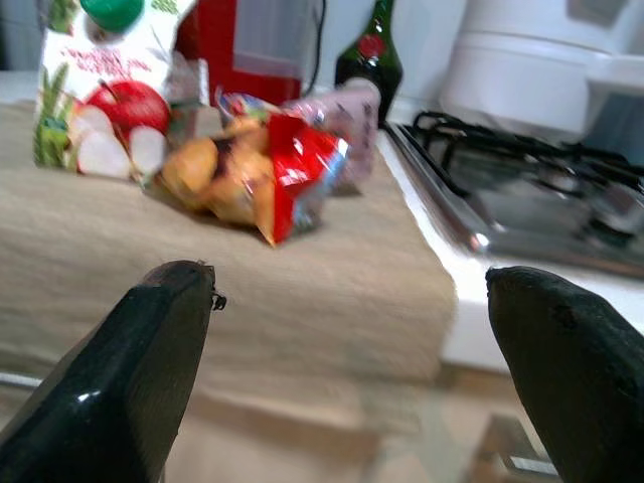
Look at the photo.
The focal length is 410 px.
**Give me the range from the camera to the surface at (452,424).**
8.8 inches

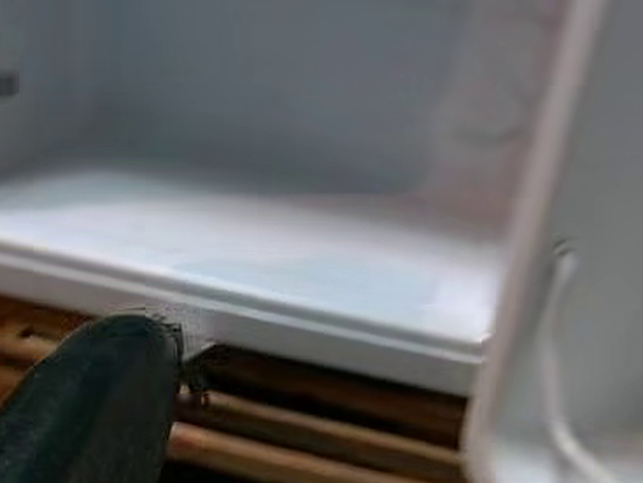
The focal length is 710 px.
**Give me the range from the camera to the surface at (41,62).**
19.8 inches

